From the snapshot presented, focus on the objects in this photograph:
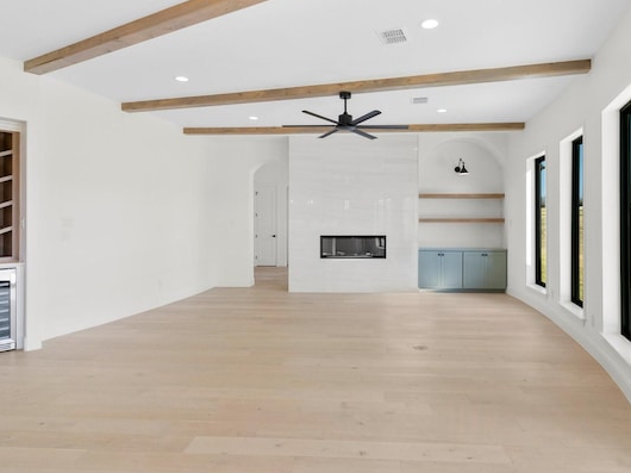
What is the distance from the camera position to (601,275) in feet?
11.2

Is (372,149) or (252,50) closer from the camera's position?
(252,50)

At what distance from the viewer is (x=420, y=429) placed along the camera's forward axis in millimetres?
2509

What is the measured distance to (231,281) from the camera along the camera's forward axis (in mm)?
8060

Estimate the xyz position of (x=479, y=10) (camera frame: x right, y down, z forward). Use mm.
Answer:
(1118, -1545, 2784)

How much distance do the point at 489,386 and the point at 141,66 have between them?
4.16 metres

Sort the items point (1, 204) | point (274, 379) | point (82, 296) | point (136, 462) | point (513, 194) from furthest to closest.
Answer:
point (513, 194)
point (82, 296)
point (1, 204)
point (274, 379)
point (136, 462)

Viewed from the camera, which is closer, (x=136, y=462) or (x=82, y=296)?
(x=136, y=462)

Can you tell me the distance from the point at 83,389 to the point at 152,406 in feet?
2.32

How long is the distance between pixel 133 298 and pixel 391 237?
13.4 ft

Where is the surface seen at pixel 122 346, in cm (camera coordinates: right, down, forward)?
(-189, 107, 437)

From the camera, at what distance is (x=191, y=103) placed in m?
5.21

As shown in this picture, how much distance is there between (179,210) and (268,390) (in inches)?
174

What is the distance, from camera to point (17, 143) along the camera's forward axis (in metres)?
4.33

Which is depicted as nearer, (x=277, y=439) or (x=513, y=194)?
(x=277, y=439)

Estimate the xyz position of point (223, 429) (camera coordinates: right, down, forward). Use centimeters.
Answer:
(-53, 112, 258)

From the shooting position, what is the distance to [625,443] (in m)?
2.29

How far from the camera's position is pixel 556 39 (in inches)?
128

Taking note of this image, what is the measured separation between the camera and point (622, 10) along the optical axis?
2.74 metres

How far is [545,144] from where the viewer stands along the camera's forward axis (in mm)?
5136

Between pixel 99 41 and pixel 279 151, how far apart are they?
4.74 m

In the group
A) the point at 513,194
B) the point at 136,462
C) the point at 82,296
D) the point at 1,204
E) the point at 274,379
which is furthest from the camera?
the point at 513,194

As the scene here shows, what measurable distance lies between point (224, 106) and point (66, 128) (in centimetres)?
181
